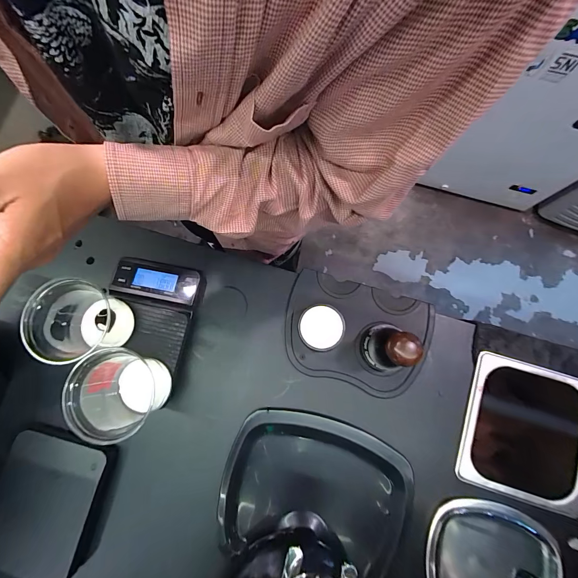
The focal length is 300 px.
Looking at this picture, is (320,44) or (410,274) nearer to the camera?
(320,44)

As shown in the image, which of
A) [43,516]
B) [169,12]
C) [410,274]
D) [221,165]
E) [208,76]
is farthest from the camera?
[410,274]

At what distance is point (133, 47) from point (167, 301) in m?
0.305

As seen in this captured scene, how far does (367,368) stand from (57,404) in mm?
436

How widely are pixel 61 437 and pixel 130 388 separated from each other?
10.8 cm

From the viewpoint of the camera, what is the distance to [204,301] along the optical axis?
0.450 metres

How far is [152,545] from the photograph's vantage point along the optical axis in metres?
0.392

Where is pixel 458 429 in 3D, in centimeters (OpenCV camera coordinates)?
(23.5, 19.5, 41.4)

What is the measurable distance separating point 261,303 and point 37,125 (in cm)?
173.2

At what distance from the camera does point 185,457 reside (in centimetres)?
41.2

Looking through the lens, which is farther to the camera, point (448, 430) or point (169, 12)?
point (448, 430)

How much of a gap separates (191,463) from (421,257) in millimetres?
1305

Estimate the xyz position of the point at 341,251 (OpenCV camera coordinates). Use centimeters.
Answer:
(24.9, -17.9, 142.1)

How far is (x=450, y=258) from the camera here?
1.421m

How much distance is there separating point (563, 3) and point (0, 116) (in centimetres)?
193.1

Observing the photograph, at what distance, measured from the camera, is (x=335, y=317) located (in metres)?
0.392

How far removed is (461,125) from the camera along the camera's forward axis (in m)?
0.197

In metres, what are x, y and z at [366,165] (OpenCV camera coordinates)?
(0.065, -0.105, 0.252)

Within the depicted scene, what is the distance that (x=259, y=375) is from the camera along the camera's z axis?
0.428 meters

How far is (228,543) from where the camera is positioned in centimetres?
37.9

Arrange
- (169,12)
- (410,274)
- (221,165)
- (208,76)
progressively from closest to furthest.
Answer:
(169,12)
(208,76)
(221,165)
(410,274)

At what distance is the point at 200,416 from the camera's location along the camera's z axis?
1.377ft

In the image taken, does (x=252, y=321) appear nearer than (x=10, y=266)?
No
